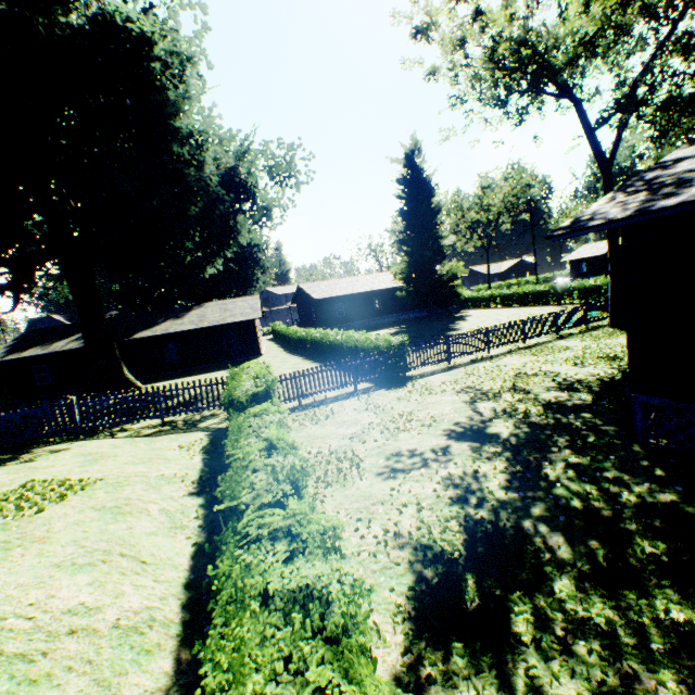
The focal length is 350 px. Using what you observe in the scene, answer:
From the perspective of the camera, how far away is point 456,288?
133 ft

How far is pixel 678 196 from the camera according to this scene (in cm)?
513

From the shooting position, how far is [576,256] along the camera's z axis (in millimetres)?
61812

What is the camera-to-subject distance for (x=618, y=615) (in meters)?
3.81

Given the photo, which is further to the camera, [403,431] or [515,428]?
[403,431]

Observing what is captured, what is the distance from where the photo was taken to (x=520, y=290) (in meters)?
38.7

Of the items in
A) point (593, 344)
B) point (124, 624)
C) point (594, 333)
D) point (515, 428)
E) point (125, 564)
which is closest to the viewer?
point (124, 624)

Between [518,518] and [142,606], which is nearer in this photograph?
[142,606]

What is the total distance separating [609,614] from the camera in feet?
12.5

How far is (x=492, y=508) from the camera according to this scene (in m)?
5.94

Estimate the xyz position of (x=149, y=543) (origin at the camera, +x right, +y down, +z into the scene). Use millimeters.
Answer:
(-3177, 3142, 5570)

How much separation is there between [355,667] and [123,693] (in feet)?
10.4

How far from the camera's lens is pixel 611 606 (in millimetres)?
3914

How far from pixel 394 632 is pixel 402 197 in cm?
4162

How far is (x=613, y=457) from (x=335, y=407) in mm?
8429

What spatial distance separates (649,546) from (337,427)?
25.2 ft

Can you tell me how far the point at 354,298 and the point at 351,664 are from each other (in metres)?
40.7

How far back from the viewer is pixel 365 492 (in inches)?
278

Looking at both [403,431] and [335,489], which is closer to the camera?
[335,489]

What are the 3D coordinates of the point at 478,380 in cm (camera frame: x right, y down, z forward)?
(508, 129, 1349)

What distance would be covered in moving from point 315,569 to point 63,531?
5.01m

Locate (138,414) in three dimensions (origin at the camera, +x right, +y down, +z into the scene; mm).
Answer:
(-7299, 2332, 12133)

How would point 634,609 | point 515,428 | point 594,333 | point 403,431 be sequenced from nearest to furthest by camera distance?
point 634,609
point 515,428
point 403,431
point 594,333
